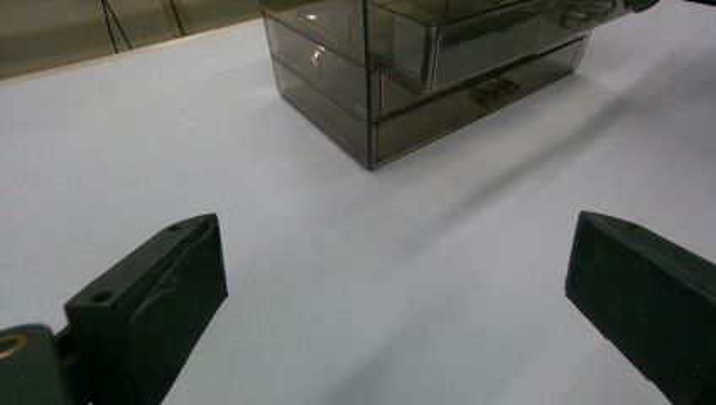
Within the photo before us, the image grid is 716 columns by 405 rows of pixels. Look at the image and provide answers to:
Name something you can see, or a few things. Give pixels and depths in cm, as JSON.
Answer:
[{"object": "drawer box", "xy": [397, 76], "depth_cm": 20.8}]

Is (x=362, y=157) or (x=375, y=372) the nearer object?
(x=375, y=372)

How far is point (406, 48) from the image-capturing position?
198 millimetres

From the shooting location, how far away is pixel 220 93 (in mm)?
320

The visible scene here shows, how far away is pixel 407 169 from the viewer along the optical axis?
0.241 meters

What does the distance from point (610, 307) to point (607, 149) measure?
215mm

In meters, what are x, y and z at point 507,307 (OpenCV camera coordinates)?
(0.069, 0.049, 0.170)

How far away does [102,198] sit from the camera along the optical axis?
229mm

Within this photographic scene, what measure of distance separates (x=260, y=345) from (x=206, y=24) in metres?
1.292

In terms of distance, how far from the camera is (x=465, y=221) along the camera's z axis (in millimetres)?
208

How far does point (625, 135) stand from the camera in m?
0.262

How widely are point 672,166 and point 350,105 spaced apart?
21.4 cm

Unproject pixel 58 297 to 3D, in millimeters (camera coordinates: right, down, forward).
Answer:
(-149, 47, 180)

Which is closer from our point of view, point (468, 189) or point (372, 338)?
point (372, 338)

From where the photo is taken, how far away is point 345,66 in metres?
0.212

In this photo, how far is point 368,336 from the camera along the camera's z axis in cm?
16.2

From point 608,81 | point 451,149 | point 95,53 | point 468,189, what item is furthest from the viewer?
point 95,53

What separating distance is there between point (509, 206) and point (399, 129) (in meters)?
0.082
